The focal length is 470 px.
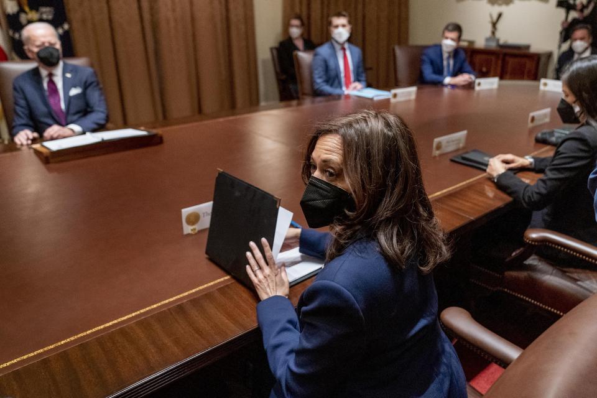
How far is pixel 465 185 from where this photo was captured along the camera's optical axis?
1667 mm

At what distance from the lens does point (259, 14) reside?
16.4 ft

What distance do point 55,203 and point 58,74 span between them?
142cm

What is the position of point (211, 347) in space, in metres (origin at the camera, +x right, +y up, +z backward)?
(-0.16, -0.27, -0.86)

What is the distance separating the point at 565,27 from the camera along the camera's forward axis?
194 inches

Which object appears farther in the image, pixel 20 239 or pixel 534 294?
pixel 534 294

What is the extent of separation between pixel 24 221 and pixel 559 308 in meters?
1.63

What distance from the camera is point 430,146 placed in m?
2.07

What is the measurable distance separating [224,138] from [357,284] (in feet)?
5.01

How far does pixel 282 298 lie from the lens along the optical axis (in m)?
0.95

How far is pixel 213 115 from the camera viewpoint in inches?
101

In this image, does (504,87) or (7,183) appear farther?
(504,87)

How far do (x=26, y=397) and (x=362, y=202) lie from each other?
63 centimetres

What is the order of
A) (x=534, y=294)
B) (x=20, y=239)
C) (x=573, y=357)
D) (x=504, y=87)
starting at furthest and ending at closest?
(x=504, y=87), (x=534, y=294), (x=20, y=239), (x=573, y=357)

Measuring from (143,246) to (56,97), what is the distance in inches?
69.9

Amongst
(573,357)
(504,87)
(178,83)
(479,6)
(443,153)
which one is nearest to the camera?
(573,357)

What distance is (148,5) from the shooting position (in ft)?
13.6

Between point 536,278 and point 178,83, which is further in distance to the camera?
point 178,83

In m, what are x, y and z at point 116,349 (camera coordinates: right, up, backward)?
(-0.33, -0.27, -0.85)

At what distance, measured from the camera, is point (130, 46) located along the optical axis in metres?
4.14

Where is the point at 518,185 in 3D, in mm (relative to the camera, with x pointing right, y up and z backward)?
(751, 46, -1599)

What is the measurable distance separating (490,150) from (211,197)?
126cm

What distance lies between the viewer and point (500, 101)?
3.02 meters
